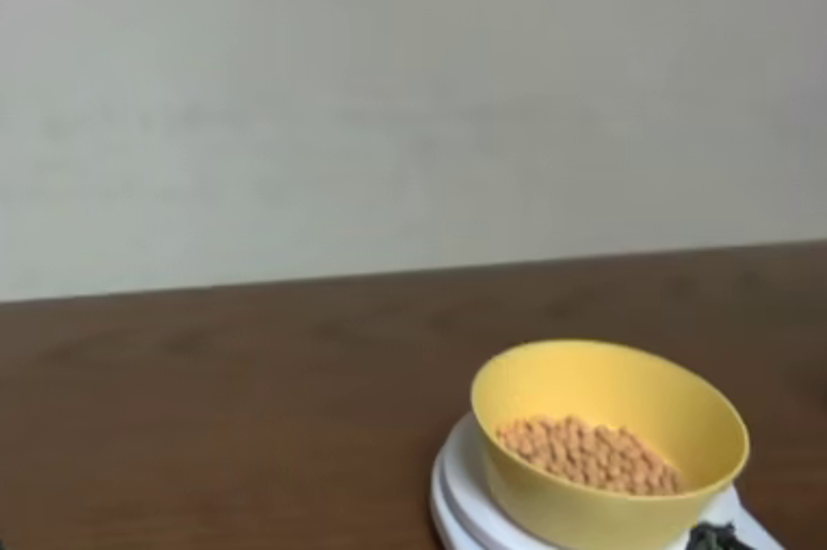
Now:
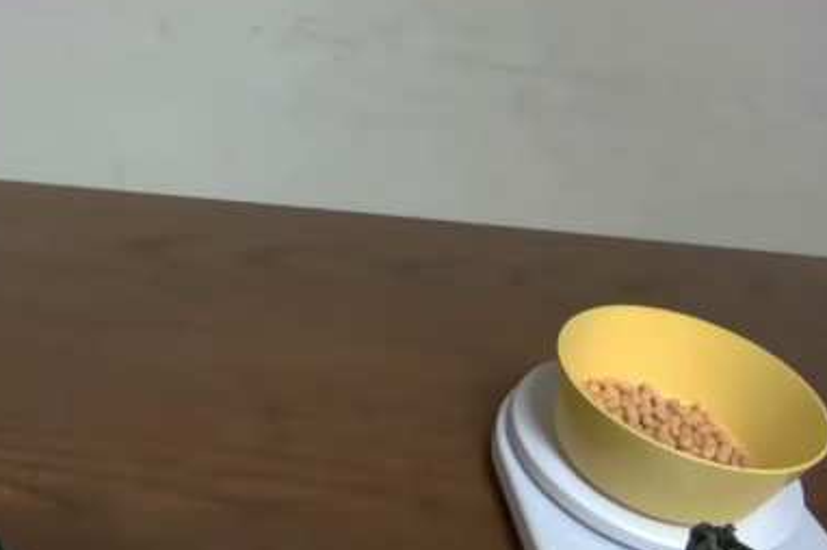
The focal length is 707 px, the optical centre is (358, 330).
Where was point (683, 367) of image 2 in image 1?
[603, 393]
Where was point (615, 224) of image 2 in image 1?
[534, 249]
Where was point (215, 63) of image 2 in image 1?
[109, 160]
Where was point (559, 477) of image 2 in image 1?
[496, 530]
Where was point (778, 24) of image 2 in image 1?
[647, 40]
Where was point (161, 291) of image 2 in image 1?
[81, 399]
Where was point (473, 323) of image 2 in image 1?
[402, 377]
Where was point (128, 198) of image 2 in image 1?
[43, 305]
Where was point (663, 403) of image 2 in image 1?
[590, 433]
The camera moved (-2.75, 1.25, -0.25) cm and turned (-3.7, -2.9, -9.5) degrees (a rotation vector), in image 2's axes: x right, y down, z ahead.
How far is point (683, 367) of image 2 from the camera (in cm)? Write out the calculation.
Same point in image 1: (603, 393)
Lens distortion: small
Corrected for the turn = (603, 393) rotated by (3.7, 2.9, 9.5) degrees = (632, 391)
Parallax in x = 632 - 683 = -51 px
Pixels from centre = 632 - 358 = 274 px
Depth = (focal length * move right - pixels from centre * move ahead) / parallax = (707 * (-2.75) - 274 * (-0.25)) / (-51) = (-1944.25 - (-68.5)) / (-51) = -1875.75 / (-51) = 36.8 cm
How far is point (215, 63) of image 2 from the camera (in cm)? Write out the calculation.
Same point in image 1: (109, 160)
Lens distortion: small
Corrected for the turn = (109, 160) rotated by (3.7, 2.9, 9.5) degrees = (179, 78)
Parallax in x = 179 - 215 = -36 px
Pixels from centre = 179 - 358 = -179 px
Depth = (focal length * move right - pixels from centre * move ahead) / parallax = (707 * (-2.75) - (-179) * (-0.25)) / (-36) = (-1944.25 - 44.75) / (-36) = -1989 / (-36) = 55.2 cm
